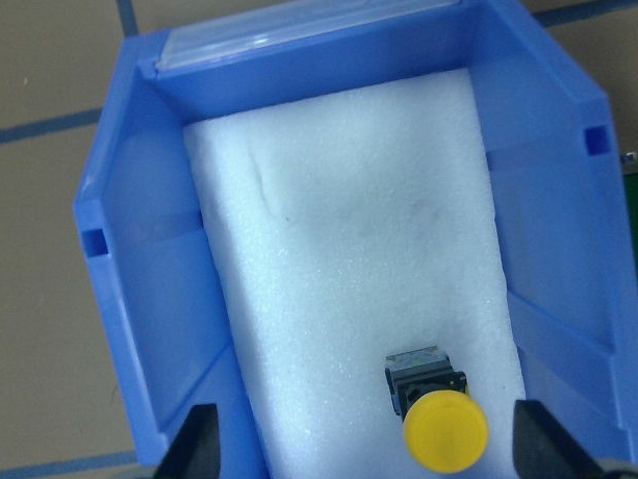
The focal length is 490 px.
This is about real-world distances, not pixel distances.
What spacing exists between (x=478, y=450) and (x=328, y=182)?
6.50 inches

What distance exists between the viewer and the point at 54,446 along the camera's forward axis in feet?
1.20

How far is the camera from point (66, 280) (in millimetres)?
343

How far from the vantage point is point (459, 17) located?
24.2cm

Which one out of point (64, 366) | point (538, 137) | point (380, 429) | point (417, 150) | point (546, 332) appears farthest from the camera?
point (64, 366)

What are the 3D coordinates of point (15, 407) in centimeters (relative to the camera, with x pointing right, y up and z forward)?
(-22.4, -12.4, 36.2)

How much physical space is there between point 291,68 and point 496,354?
0.684 ft

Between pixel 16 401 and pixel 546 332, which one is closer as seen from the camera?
pixel 546 332

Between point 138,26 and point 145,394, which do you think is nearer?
point 145,394

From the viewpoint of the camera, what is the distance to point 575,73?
0.603 ft

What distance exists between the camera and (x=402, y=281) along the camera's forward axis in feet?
0.98

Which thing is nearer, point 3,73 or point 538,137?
point 538,137

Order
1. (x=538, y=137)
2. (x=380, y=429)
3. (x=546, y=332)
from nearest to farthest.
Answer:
(x=538, y=137) < (x=546, y=332) < (x=380, y=429)

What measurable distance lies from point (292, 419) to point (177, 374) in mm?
100

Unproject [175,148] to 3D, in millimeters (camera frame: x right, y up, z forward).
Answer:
(-83, 53, 284)

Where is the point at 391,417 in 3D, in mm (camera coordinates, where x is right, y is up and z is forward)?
(46, -113, 309)

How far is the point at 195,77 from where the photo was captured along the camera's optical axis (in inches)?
10.15

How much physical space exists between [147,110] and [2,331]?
21.5 cm

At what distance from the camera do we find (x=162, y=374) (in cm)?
23.1

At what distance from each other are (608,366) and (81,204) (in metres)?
0.22

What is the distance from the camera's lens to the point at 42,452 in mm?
366

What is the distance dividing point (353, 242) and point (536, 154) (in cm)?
11.9

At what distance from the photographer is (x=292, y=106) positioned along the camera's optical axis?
29.1 cm
